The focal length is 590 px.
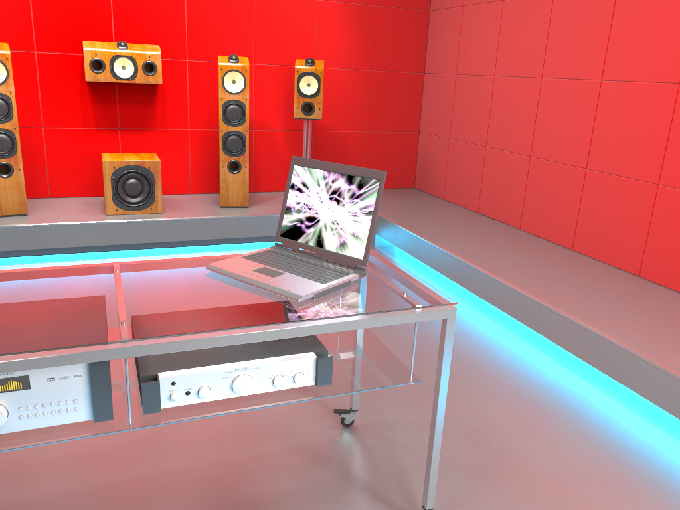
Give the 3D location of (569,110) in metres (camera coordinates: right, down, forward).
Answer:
(1.38, -0.87, 3.55)

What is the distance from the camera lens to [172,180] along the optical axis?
4.55 meters

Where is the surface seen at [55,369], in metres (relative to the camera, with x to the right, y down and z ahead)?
(-0.57, 0.23, 1.18)

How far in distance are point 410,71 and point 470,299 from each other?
7.99 feet

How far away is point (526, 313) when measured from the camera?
283 cm

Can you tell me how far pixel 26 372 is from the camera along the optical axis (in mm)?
1161

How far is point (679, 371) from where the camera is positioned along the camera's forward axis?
213 cm

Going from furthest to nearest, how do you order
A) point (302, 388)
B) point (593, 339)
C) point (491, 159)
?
point (491, 159), point (593, 339), point (302, 388)

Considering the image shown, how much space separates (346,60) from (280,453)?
3617mm

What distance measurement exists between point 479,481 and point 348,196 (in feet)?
3.30

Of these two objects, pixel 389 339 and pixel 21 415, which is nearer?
pixel 21 415

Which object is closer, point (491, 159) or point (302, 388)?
point (302, 388)

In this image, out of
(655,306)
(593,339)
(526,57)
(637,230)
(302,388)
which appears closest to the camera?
(302,388)

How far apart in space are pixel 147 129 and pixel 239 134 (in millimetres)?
783

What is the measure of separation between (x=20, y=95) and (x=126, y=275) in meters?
3.17

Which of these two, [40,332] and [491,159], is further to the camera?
[491,159]

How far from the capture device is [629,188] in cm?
318

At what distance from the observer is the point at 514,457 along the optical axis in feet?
6.56

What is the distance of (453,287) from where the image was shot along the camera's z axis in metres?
3.60

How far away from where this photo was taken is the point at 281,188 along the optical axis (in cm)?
490

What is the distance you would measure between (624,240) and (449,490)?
2.04 m

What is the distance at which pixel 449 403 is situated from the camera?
91.1 inches

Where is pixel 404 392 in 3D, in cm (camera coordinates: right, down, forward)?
(26, 55, 238)
